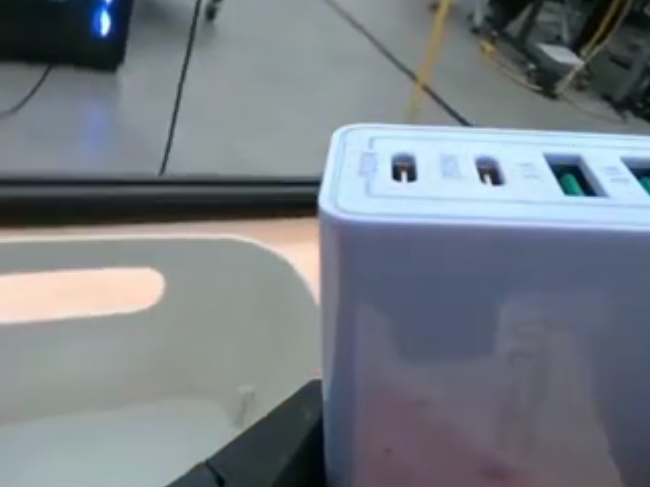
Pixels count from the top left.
Next: depth of the point at (480, 125) minus depth of the pale blue blocky charger at (528, 353).
=> 3.16 m.
Which of these is closer to the viewer: the point at (107, 39) or the point at (225, 301)?
=> The point at (225, 301).
How far back from the lens is the point at (93, 73)?
=> 2.36 m.
What's nearer the camera in this picture, the point at (538, 475) or the point at (117, 281)?
=> The point at (538, 475).
